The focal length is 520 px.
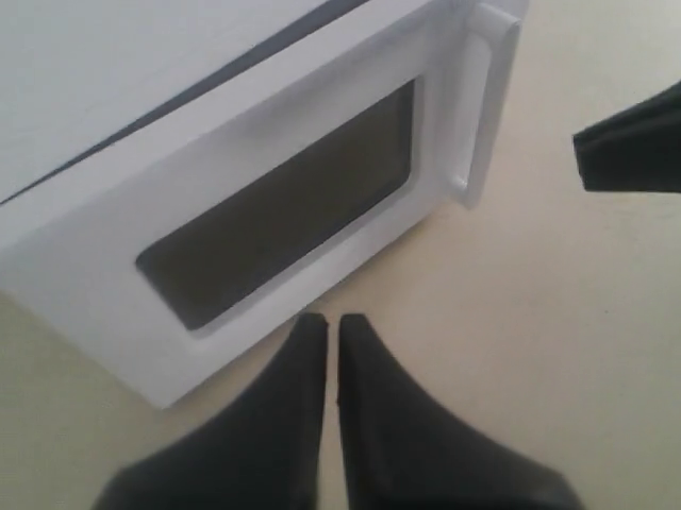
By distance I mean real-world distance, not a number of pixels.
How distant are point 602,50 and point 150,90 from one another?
584 millimetres

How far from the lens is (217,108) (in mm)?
279

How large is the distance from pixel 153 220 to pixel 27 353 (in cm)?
30.4

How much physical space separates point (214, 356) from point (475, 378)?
0.704ft

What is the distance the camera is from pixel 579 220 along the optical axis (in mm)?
517

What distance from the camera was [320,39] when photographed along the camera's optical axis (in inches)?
12.04

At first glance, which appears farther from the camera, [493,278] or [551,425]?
[493,278]

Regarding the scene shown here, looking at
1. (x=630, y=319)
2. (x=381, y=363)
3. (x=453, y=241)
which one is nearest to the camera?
(x=381, y=363)

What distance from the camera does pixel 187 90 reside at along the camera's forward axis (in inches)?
11.34

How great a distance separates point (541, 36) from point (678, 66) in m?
0.162

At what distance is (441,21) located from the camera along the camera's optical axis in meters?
0.344

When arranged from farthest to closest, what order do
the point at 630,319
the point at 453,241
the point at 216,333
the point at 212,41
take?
the point at 453,241
the point at 630,319
the point at 216,333
the point at 212,41

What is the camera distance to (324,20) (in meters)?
0.314

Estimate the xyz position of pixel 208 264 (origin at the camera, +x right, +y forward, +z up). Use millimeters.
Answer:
(-86, 346, -22)

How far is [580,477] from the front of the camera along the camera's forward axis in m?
0.387

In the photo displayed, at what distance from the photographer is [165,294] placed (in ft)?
1.094

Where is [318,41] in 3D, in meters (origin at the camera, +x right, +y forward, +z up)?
(-0.011, 0.305, 0.110)

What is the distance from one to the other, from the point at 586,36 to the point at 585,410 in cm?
48.4

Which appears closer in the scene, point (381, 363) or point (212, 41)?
point (381, 363)

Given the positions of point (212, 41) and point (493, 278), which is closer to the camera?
point (212, 41)

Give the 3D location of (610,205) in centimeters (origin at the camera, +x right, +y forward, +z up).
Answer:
(26.9, 52.3, 2.6)

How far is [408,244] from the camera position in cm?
51.9

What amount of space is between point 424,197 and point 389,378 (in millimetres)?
429
